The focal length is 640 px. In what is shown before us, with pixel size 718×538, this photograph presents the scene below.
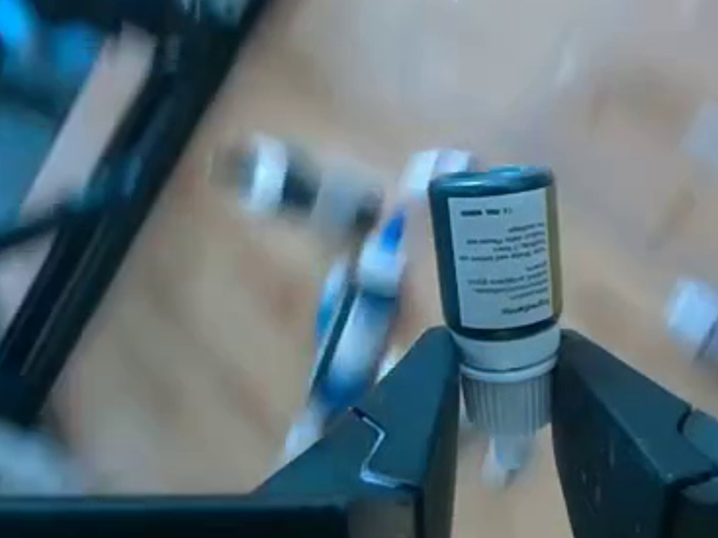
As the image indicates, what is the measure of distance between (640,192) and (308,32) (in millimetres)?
287

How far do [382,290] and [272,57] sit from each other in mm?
232

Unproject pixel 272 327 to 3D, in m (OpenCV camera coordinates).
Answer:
(-0.058, 0.040, 0.458)

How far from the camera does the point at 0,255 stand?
1.776ft

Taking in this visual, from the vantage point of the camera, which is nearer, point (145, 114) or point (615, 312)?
point (615, 312)

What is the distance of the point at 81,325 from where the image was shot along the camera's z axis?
1.990 feet

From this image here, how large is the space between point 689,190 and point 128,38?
1.358ft

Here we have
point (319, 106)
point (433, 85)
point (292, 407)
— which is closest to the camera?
point (433, 85)

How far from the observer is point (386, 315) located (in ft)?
1.248

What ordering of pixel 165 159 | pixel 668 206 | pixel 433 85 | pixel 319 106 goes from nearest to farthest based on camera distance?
pixel 668 206 < pixel 433 85 < pixel 319 106 < pixel 165 159

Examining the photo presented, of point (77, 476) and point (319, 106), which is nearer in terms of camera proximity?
point (319, 106)

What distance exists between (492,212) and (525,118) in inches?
11.52

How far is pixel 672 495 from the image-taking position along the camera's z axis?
58 millimetres

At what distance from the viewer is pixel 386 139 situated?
421mm

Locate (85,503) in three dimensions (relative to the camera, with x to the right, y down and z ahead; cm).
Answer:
(-1.5, 1.3, 3.8)

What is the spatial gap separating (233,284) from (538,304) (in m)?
0.417

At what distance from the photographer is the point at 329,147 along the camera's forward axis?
45.2 centimetres

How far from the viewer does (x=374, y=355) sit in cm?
38.1

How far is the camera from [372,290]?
37.7 centimetres

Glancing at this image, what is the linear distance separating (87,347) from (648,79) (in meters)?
0.505

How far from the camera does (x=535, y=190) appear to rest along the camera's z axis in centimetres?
8.6

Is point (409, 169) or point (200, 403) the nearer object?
point (409, 169)

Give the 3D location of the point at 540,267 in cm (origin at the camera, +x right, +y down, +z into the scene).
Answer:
(2.6, 0.0, 8.9)
